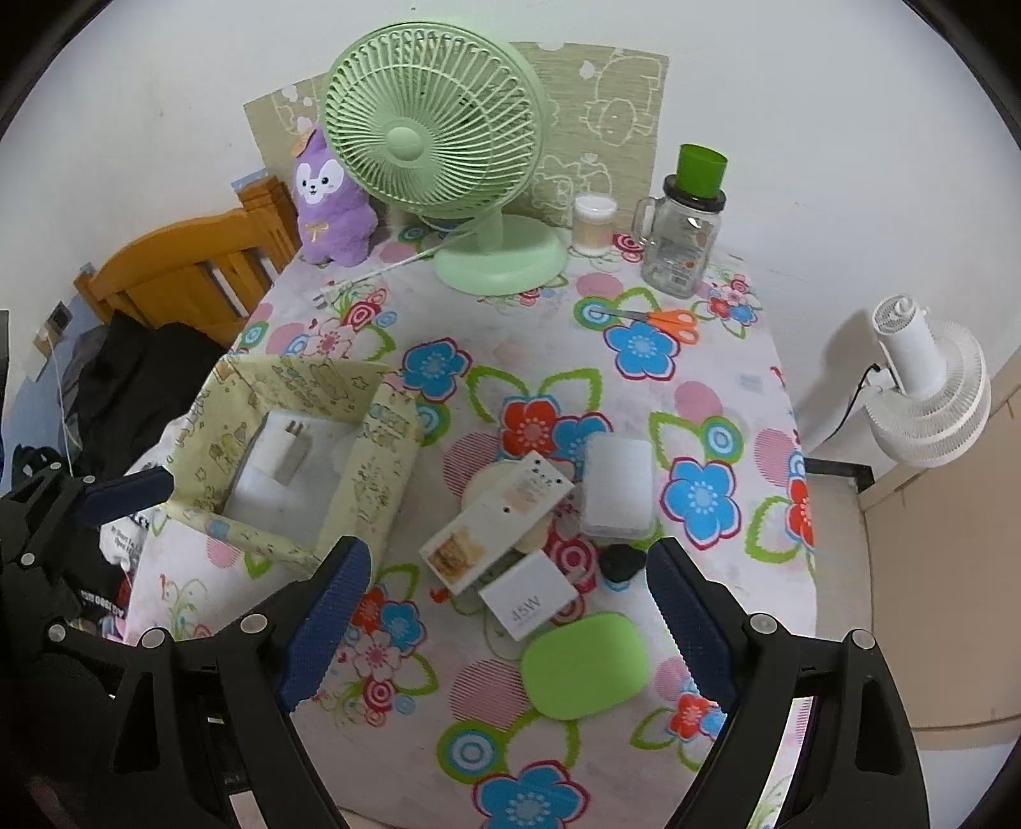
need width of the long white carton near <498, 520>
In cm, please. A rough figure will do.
Approximately 4 centimeters.
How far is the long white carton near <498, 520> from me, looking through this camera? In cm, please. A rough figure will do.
28 centimeters.
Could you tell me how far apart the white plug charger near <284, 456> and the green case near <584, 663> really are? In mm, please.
My estimate is 307 millimeters.
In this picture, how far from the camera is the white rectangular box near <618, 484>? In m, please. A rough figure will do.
The depth is 0.29 meters.
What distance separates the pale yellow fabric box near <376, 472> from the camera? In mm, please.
It's roughly 263 millimeters from the lens.
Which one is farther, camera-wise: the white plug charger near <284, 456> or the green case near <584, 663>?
I'd go with the white plug charger.
